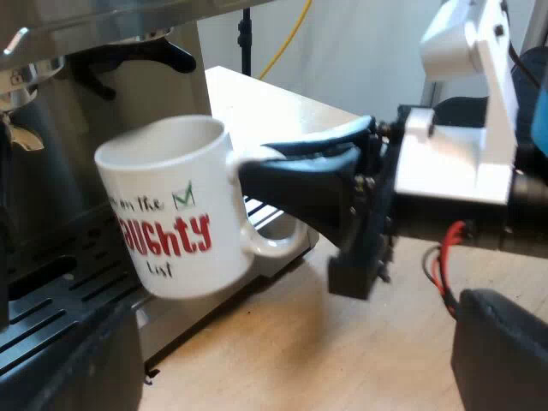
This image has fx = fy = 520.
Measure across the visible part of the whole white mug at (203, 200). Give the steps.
Physical span ≈ 11.2 cm
Endpoints: (173, 117), (234, 281)
Span in the image = sqrt((234 - 173)^2 + (281 - 117)^2) = 175 px
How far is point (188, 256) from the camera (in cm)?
29.9
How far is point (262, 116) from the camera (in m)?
0.721
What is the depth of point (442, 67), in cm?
23.8
